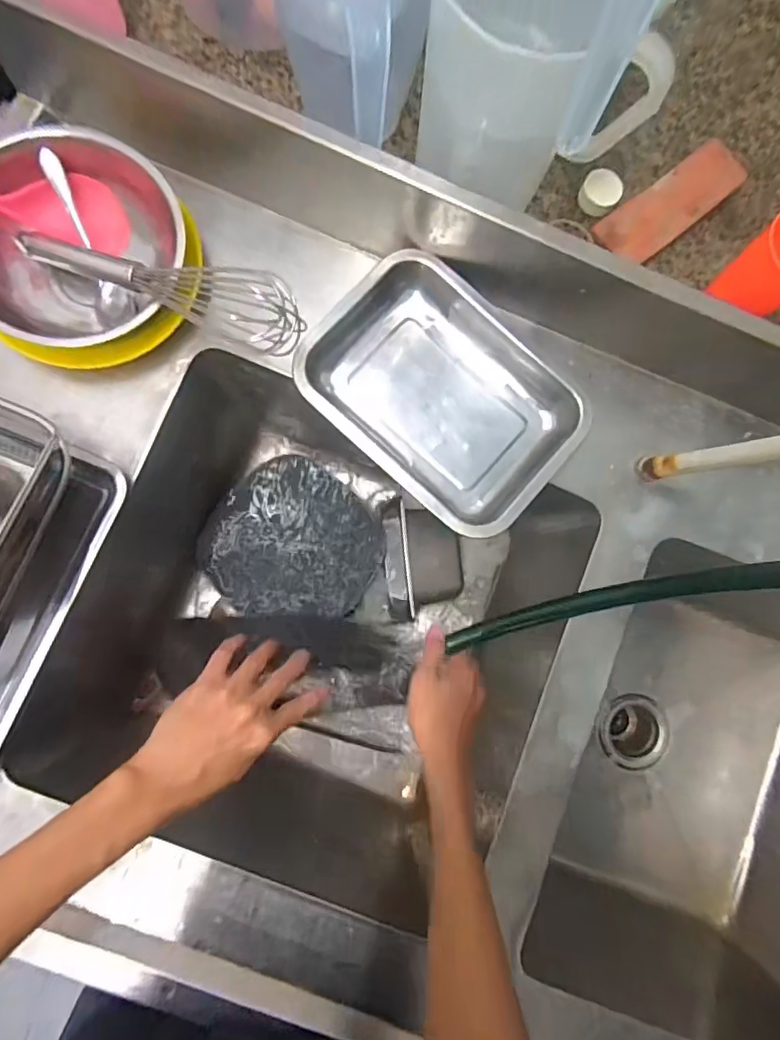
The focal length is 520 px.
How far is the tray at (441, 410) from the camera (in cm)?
52.2
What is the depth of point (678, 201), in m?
0.53
